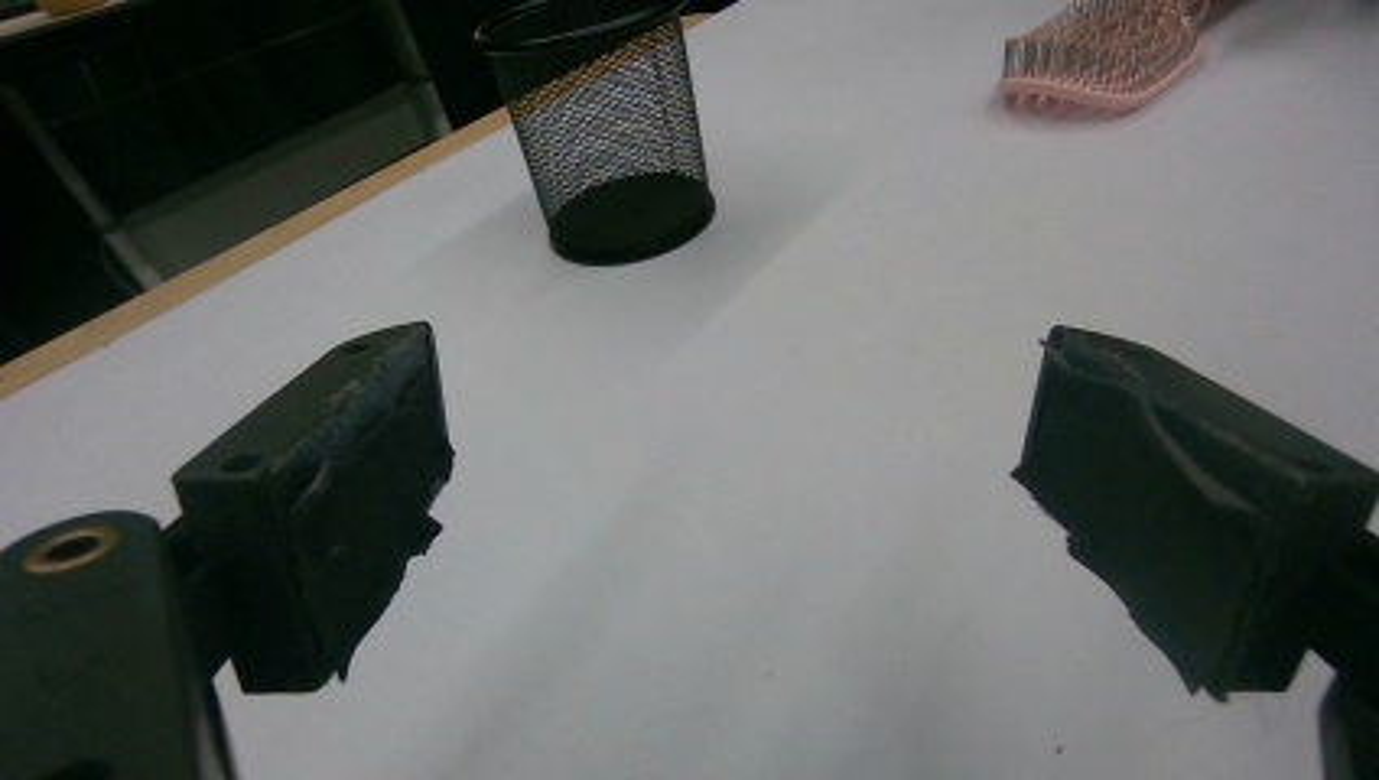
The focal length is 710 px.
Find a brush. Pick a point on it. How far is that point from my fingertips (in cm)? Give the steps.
Where the fingertips would meet: at (720, 359), depth: about 10.8 cm
Brush: at (1107, 47), depth: about 35.0 cm
Forward = object depth - fingertip depth = 35.0 - 10.8 = 24.2 cm
Right of the fingertips: about 20.4 cm
Down from the fingertips: about -16.7 cm
Straight-line distance = sqrt(forward^2 + right^2 + down^2) = sqrt(24.2^2 + 20.4^2 + (-16.7)^2) = 35.8 cm
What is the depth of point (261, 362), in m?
0.317
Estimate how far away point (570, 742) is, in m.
0.159
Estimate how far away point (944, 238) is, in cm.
29.2
